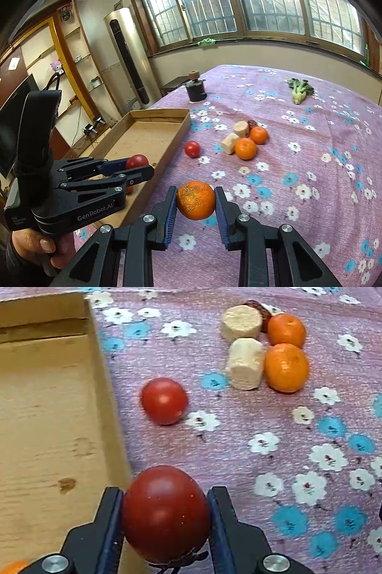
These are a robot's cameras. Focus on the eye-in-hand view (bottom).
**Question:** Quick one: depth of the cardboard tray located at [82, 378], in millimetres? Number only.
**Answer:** 251

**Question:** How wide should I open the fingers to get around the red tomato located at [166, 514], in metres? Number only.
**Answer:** 0.029

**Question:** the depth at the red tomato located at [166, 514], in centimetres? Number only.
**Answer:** 10.2

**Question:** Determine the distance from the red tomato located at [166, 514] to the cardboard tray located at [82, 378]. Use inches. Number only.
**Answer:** 6.7

